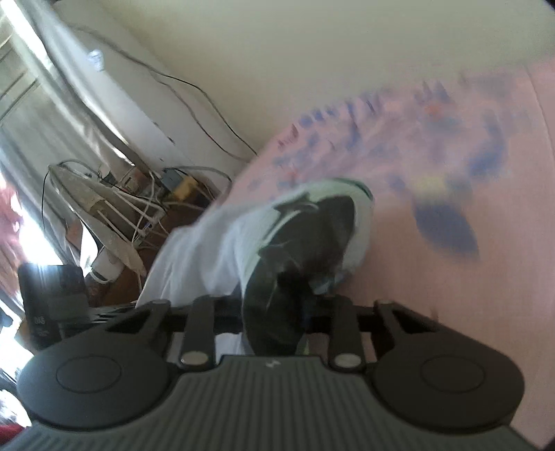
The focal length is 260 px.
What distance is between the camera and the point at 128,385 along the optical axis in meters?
0.043

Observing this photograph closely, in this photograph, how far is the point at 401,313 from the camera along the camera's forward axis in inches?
3.15

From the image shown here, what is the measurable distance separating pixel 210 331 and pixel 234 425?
3.6 centimetres

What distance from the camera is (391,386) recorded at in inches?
1.78

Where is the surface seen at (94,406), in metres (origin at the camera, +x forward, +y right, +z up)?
(0.034, -0.036, -0.036)

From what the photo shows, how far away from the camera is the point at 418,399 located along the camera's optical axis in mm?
40

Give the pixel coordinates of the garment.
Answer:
[222, 250]

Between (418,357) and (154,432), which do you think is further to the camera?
(418,357)

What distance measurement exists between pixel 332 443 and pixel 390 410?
0.048ft

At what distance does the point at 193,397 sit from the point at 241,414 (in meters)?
0.011

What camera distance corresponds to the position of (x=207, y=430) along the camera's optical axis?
0.035 metres

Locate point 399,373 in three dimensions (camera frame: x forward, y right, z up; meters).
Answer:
(0.049, 0.030, -0.034)

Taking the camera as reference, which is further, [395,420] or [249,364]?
[249,364]

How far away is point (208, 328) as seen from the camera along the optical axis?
7.2 centimetres

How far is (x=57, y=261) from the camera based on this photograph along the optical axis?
1.092m

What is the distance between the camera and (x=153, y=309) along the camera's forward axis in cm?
8.2

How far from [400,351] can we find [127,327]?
0.270 feet
